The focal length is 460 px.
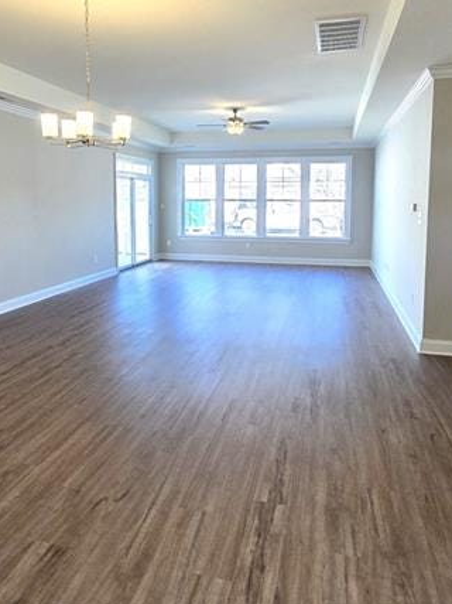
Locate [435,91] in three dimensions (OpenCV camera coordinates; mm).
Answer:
(1970, -1988, 4112)

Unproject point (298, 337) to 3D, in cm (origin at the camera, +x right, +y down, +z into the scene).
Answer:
(78, 35, 511)

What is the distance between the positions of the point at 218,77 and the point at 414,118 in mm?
2334

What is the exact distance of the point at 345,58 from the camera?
4.38 meters

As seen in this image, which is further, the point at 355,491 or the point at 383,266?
the point at 383,266

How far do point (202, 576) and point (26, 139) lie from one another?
18.9 feet

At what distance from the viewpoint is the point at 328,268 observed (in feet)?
31.7

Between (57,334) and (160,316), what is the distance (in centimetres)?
130

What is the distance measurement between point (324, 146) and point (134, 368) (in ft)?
23.3

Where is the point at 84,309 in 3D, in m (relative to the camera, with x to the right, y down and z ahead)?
(-1.91, 0.05, 6.23)

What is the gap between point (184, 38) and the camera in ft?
12.7

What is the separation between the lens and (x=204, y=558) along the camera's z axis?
6.86ft

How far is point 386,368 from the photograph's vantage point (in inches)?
167

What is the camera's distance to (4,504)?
2.41m

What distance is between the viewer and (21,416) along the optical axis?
330 centimetres

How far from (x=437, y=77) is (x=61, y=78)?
13.8 ft

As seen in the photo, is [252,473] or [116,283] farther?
[116,283]

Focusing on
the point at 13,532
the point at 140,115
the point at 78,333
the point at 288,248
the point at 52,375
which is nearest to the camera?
the point at 13,532

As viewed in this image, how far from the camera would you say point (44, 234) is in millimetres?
6622

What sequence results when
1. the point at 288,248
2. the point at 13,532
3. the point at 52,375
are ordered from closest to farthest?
1. the point at 13,532
2. the point at 52,375
3. the point at 288,248

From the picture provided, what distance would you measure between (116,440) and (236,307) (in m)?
3.53

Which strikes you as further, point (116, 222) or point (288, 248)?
point (288, 248)

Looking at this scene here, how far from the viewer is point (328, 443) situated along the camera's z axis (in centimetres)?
299
